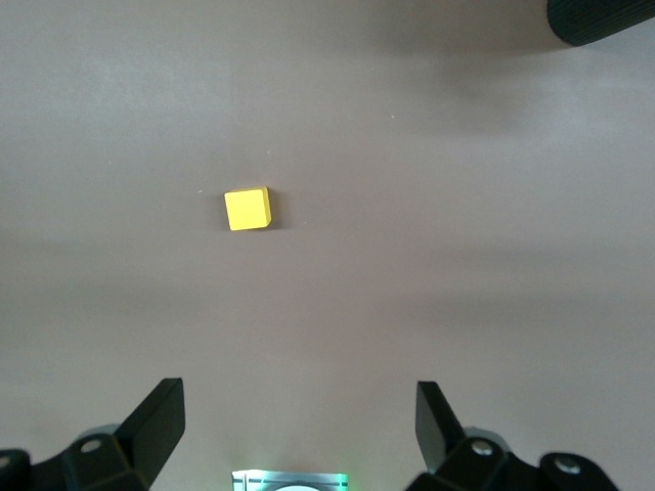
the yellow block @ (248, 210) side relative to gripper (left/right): Left
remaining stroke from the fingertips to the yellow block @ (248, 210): 36.5 centimetres
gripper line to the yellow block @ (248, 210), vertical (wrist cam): 6.6 centimetres up
